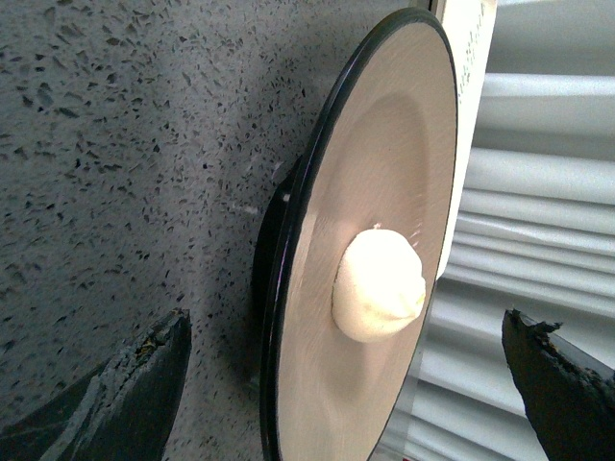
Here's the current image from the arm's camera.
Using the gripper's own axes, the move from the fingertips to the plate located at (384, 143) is 1.3 inches to the right, 0.4 inches up and 4.8 inches forward.
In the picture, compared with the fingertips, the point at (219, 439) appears lower.
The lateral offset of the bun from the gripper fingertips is 1.0 inches to the right.
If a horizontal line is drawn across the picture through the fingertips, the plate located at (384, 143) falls above it.
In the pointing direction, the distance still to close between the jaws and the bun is 2.5 inches.
